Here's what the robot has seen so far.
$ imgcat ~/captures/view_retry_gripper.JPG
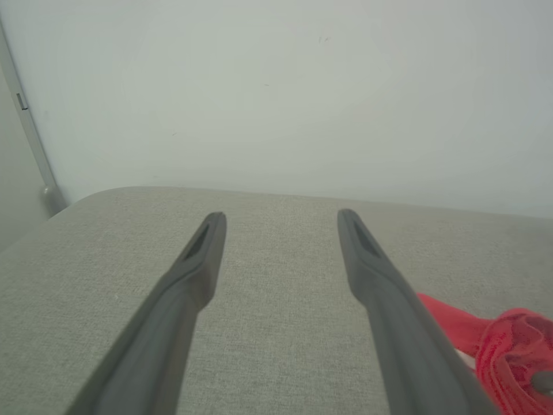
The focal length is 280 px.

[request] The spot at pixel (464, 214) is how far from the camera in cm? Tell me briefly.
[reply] Roughly 45.1cm.
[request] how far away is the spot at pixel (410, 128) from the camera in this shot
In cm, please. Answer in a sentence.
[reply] Its depth is about 58.0cm.
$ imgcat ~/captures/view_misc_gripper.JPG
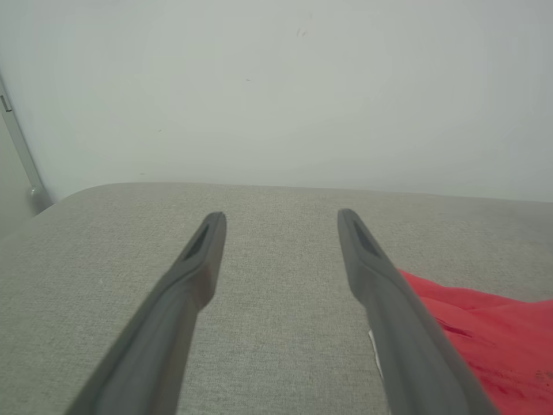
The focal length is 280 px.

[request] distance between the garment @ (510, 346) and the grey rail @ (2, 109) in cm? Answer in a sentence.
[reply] It comes to 95.9cm.
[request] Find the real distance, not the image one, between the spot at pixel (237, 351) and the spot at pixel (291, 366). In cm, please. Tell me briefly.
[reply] Roughly 4.5cm in a straight line.
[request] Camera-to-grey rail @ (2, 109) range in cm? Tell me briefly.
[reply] Approximately 64.0cm.
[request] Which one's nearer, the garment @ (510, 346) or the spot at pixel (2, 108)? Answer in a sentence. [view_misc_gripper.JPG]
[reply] The garment @ (510, 346) is the nearer one.
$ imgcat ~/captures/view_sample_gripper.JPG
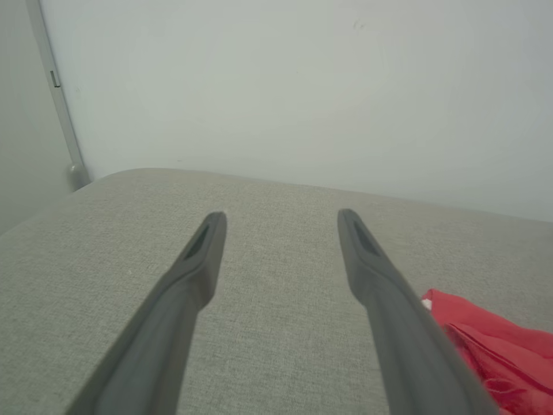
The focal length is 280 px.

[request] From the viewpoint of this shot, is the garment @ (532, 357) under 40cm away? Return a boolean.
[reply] true
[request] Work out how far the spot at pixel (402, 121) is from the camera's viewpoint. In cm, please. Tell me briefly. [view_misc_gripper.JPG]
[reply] Roughly 60.1cm from the viewpoint.
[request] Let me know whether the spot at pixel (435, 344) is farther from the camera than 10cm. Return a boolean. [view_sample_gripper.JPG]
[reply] false
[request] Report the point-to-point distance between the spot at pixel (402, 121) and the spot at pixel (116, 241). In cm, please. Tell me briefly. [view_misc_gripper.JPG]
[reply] About 57.9cm, straight-line.
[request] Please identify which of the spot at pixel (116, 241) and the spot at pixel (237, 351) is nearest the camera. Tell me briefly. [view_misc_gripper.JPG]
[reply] The spot at pixel (237, 351), by the look of it.
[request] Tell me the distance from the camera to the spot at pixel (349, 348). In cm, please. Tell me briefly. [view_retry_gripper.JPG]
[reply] Approximately 24.0cm.
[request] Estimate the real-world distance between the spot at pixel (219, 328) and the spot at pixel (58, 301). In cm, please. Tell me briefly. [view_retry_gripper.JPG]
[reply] Just about 16.4cm.
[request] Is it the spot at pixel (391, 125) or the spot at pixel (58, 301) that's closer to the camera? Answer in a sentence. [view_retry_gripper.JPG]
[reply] The nearer one is the spot at pixel (58, 301).
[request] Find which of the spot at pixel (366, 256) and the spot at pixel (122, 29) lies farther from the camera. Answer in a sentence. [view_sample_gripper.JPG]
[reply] The spot at pixel (122, 29) lies farther out.
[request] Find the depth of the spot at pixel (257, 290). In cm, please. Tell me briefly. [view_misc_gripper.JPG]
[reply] Depth: 28.5cm.
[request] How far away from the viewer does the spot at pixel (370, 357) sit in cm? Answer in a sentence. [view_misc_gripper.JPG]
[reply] I'd say 22.7cm.
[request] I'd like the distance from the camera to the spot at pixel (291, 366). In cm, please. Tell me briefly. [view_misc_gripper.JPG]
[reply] Close to 22.2cm.
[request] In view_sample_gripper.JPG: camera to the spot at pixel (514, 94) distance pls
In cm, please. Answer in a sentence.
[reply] I'd estimate 48.4cm.
